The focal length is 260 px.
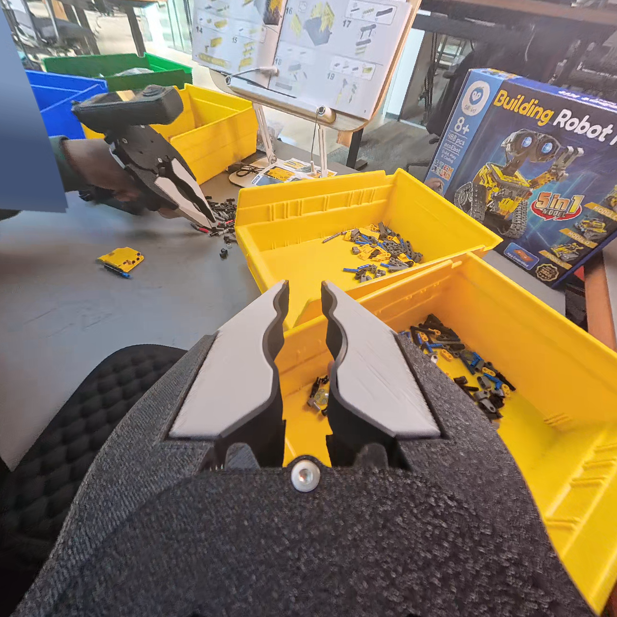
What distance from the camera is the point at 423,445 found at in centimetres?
6.1

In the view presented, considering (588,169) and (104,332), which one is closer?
(104,332)

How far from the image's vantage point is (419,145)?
286.8 centimetres

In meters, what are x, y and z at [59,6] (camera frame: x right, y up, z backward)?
(-2.708, 3.285, -2.817)

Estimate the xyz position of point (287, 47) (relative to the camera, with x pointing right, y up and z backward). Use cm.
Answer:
(-3.2, 40.2, -39.8)

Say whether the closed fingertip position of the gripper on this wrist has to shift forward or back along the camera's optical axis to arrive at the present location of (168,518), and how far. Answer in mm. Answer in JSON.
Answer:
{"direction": "back", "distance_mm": 107}

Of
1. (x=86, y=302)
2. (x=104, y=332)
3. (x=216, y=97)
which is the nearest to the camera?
(x=104, y=332)

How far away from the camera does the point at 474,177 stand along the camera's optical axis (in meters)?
0.473

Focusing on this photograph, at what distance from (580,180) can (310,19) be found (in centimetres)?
44.6

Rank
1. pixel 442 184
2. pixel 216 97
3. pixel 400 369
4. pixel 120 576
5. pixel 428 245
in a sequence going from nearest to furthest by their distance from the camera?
pixel 120 576
pixel 400 369
pixel 428 245
pixel 442 184
pixel 216 97

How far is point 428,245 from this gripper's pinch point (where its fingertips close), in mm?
346

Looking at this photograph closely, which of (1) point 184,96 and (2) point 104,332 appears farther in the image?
(1) point 184,96

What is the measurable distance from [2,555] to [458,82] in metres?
2.790

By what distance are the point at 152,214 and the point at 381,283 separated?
1.399 feet

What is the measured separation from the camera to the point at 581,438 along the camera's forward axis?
9.71 inches

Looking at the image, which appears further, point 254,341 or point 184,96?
point 184,96

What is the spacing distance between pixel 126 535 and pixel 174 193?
1.379 feet

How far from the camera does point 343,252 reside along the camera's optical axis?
439mm

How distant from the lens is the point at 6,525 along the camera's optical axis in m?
0.183

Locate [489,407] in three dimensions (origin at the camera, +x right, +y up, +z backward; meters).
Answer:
(0.196, -0.108, -0.281)

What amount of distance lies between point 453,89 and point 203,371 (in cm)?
269.2

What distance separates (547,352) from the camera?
26.9 cm

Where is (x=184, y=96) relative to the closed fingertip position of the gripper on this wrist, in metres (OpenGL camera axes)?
(-0.302, 0.502, -0.479)

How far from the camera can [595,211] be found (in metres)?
0.358

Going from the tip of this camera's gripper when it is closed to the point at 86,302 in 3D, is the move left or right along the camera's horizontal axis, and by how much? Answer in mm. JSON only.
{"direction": "left", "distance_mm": 283}

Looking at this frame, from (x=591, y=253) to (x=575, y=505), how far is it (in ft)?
1.215

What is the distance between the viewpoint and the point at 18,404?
9.83 inches
